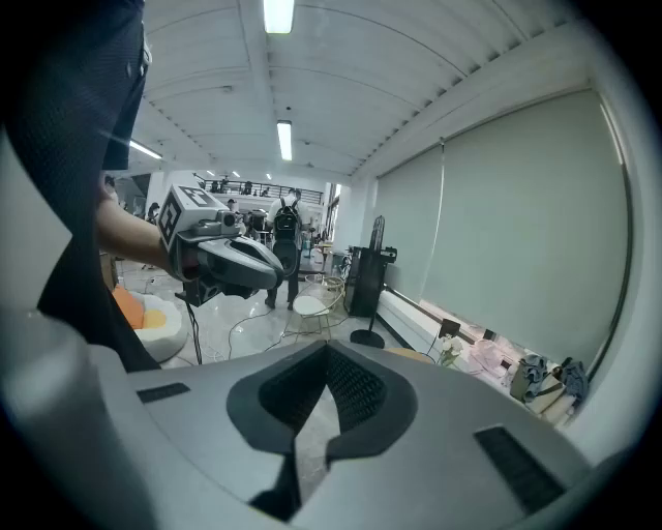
closer one (the surface at column 399, row 238, the surface at column 291, row 197)	The surface at column 291, row 197
d_depth(the surface at column 246, row 138, the surface at column 413, row 210)	1 ft
which farther the surface at column 233, row 320 or the surface at column 414, row 228	The surface at column 414, row 228
the surface at column 413, row 210 ↔ the surface at column 414, row 228 distance	1 ft
line length the surface at column 291, row 197 to the surface at column 233, row 320	6 ft
the surface at column 282, row 257 distance from lens	6 ft
